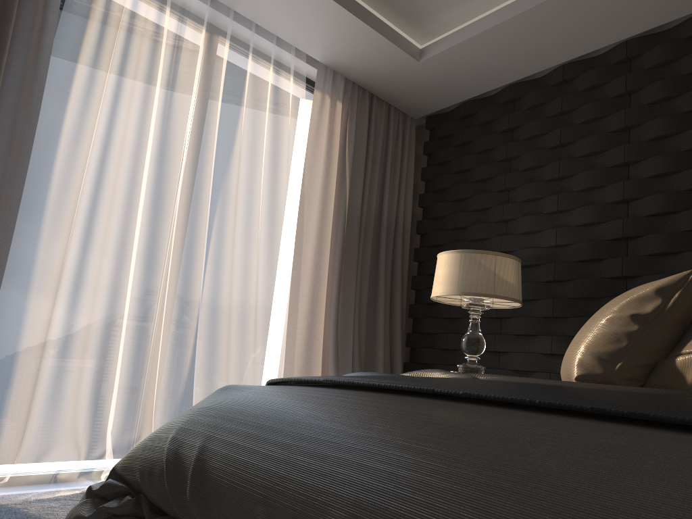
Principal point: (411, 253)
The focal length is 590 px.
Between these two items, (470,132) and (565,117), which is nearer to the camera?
(565,117)

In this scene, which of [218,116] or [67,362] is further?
[218,116]

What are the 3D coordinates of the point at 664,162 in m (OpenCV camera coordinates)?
(1.24, -0.44, 2.90)

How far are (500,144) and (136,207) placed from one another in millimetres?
2175

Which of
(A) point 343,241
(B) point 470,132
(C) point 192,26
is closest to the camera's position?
(C) point 192,26

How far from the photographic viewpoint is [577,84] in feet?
11.3

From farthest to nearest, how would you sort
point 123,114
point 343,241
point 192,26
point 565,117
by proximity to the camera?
point 343,241 → point 565,117 → point 192,26 → point 123,114

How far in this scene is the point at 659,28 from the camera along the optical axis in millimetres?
3174

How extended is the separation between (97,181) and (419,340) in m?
2.17

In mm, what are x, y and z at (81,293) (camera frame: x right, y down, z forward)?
(-1453, 176, 2617)

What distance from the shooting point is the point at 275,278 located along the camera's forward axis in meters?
3.44

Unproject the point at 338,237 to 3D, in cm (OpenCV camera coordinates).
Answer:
(-46, -10, 372)

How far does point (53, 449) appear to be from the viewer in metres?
2.51

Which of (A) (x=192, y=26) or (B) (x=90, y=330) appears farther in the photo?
(A) (x=192, y=26)

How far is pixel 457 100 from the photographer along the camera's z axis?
13.5 ft

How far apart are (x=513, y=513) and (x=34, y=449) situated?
101 inches

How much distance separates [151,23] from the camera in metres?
2.95

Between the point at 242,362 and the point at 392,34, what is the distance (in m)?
2.05

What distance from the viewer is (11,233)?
237 cm

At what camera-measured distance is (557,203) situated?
3.34 metres

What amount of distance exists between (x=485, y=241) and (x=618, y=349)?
2075 millimetres

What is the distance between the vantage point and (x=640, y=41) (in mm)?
3155

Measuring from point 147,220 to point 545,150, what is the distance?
2.21 metres
